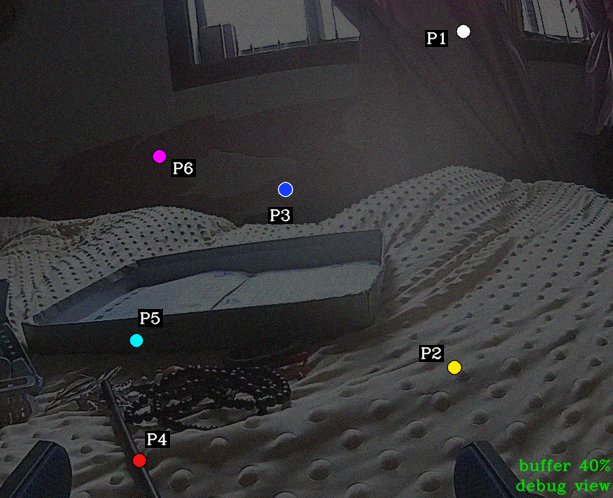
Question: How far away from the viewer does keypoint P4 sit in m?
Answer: That's 0.18 m.

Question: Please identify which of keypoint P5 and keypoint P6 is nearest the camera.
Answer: Keypoint P5 is nearer the lens.

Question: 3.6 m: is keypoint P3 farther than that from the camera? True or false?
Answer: false

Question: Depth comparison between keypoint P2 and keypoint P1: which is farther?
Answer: Keypoint P1 is the more distant one.

